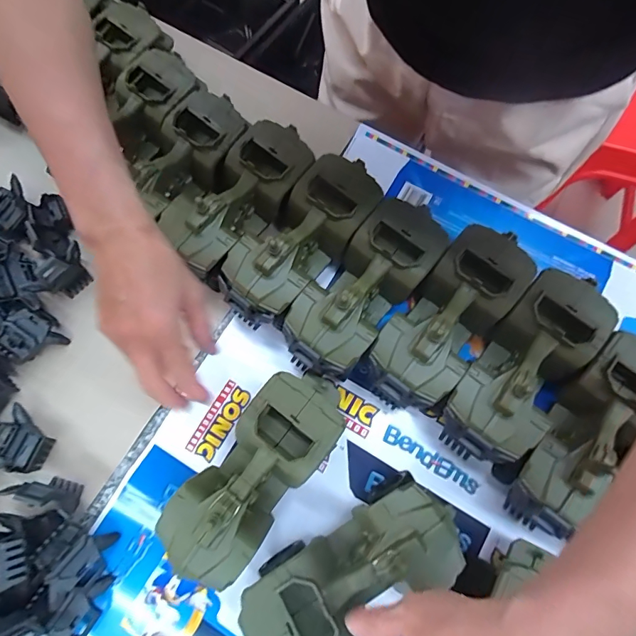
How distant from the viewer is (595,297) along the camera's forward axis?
365 mm

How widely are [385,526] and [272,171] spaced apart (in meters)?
0.36

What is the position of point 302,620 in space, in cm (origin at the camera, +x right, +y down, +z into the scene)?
(-1.2, 24.0, 32.4)

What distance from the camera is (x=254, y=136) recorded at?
417 millimetres

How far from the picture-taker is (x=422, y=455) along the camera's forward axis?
39.9 centimetres

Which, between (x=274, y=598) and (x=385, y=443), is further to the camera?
(x=385, y=443)

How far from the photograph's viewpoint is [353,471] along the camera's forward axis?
39.4cm

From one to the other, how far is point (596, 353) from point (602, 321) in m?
0.03

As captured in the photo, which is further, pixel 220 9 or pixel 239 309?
pixel 220 9

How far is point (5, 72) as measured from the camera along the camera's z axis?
0.26 m

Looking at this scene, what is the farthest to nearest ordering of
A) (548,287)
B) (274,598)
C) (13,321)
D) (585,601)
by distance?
(13,321) → (548,287) → (274,598) → (585,601)

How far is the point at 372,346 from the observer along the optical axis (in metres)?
0.36

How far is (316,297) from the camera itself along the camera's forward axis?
1.224 feet

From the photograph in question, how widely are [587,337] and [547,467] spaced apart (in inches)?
4.63

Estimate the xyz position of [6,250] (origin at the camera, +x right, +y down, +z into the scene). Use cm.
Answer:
(-31.2, -6.8, 40.9)

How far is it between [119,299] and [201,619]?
29.4cm

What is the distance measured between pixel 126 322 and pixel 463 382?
0.27 metres

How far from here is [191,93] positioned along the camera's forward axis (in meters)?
0.44

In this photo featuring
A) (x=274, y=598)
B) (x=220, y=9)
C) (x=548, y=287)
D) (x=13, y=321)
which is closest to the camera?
(x=274, y=598)

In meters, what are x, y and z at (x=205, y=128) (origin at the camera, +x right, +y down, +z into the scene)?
(-0.124, -0.210, 0.452)

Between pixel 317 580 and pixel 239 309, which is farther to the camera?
pixel 239 309

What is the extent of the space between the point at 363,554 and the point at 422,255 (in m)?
0.27

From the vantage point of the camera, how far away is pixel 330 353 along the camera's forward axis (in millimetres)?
363
